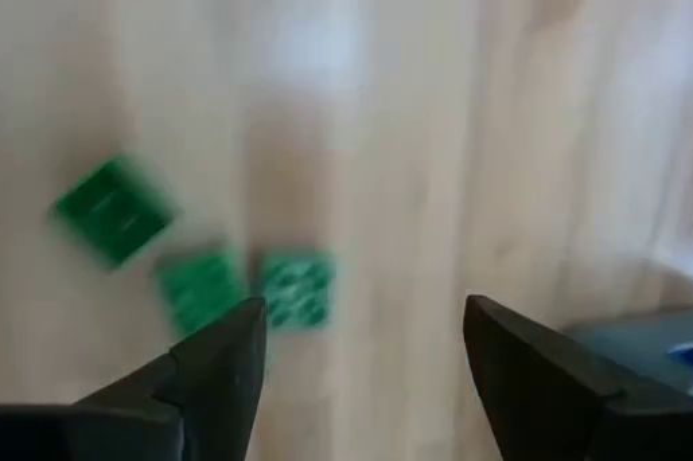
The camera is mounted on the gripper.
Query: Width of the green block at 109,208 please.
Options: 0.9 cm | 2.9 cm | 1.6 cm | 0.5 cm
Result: 2.9 cm
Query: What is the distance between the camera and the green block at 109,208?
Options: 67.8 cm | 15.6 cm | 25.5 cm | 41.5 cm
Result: 15.6 cm
